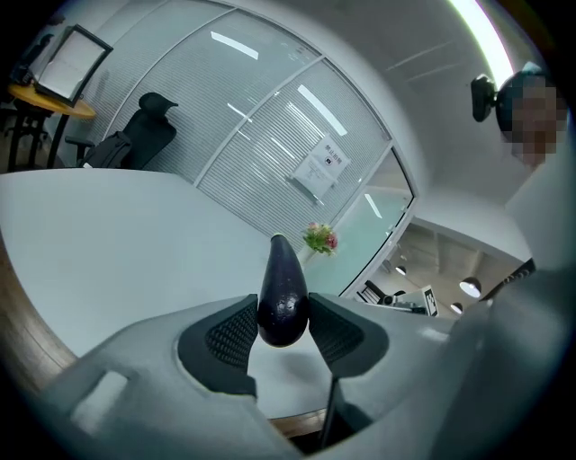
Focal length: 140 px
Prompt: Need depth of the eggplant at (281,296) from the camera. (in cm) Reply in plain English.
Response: 10.1 centimeters from the camera.

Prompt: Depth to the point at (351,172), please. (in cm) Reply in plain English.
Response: Maybe 117.3 centimeters.

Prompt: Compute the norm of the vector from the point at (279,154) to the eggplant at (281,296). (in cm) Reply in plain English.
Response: ~108.3 centimeters

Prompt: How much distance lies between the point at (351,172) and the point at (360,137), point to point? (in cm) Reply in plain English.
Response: Somewhere around 38.3 centimeters.

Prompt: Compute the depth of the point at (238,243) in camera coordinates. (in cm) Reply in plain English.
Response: Looks like 64.7 centimeters.

